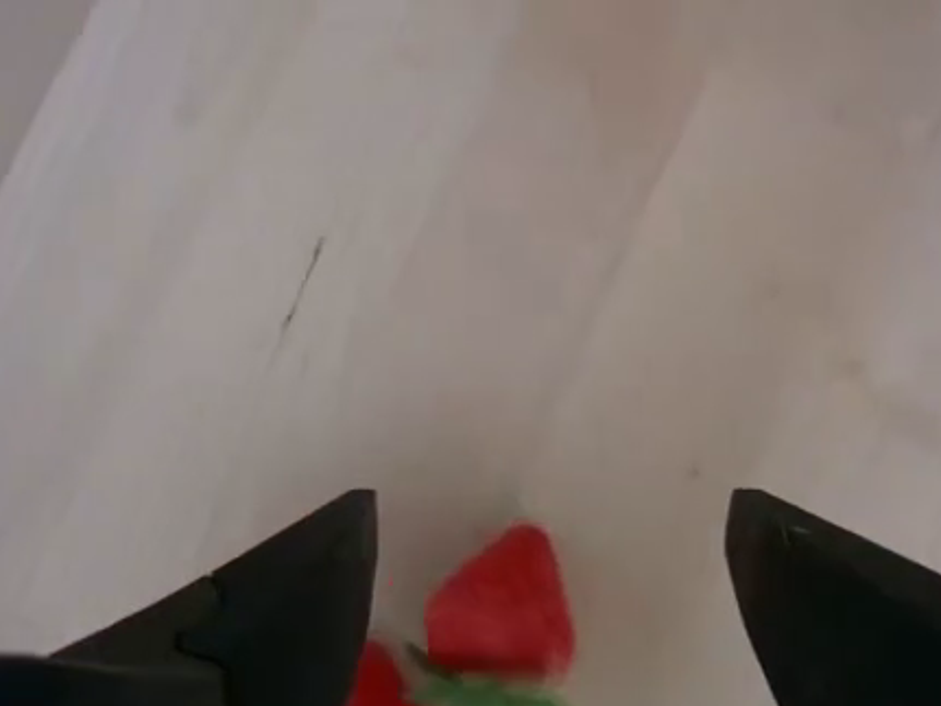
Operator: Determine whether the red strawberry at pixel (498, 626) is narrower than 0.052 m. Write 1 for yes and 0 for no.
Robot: 1
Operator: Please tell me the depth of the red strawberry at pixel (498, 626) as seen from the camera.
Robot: 136 mm
